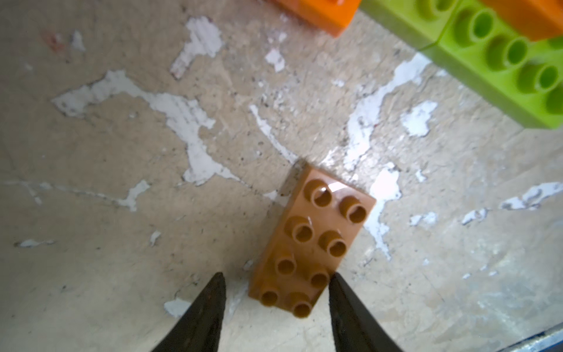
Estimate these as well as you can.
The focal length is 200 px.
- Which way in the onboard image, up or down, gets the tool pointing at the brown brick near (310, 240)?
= up
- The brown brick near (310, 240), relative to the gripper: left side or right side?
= right
